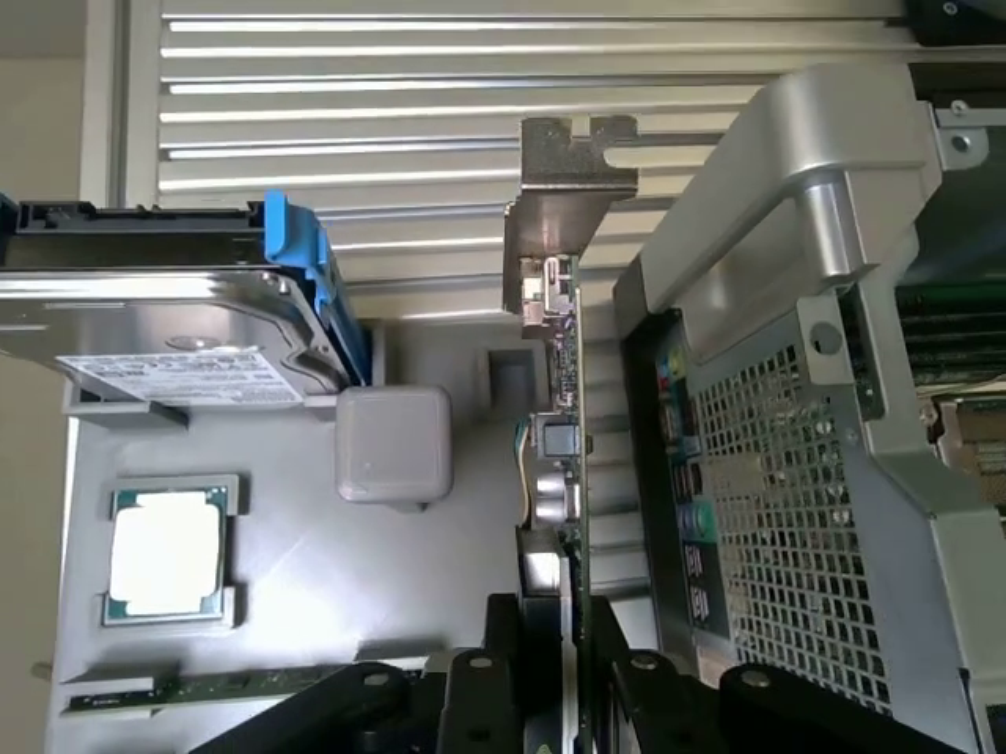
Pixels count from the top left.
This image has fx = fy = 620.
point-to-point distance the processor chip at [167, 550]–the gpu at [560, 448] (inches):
7.7
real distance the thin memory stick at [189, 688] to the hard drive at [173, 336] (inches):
6.1
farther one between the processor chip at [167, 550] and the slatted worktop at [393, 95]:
slatted worktop
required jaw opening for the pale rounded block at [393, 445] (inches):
1.1
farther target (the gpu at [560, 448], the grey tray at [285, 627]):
grey tray
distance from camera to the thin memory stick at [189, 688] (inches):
9.6
